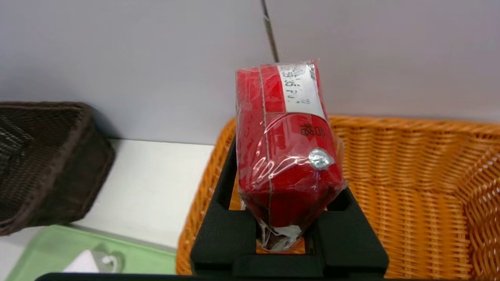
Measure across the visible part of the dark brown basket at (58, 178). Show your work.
Actual size ~ 18.4 cm
Edges: (57, 102), (57, 223)
Apparent size = 223 - 102 = 121 px
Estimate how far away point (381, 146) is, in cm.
27.3
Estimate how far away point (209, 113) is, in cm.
33.6
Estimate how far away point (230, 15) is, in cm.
20.8
